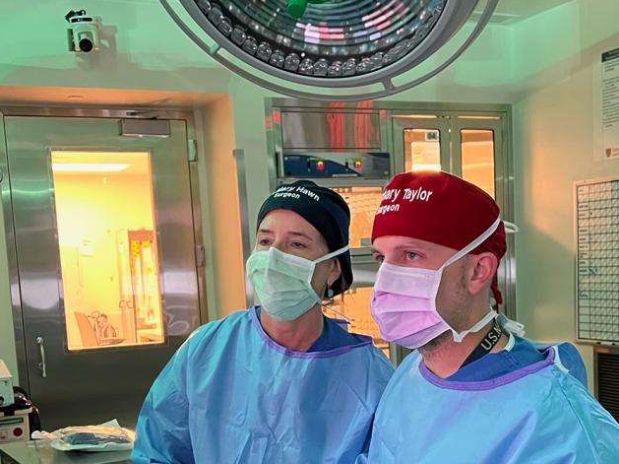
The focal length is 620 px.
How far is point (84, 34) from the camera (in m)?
2.711
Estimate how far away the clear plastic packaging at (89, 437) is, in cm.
210.9
